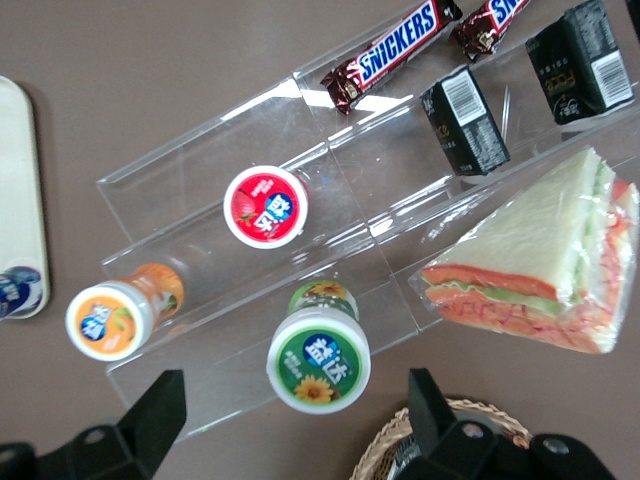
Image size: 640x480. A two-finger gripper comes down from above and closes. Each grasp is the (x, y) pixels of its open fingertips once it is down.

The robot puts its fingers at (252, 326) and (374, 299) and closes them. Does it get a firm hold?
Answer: Yes

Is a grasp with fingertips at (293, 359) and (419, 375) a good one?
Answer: No

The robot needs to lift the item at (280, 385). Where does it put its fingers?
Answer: [[258, 335], [385, 349]]

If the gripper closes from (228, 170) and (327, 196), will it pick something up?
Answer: Yes

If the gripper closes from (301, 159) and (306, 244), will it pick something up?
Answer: Yes

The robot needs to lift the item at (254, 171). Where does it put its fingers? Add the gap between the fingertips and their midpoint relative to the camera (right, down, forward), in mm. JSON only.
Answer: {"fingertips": [[255, 154], [291, 253]], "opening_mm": 76, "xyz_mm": [-37, -26, 282]}

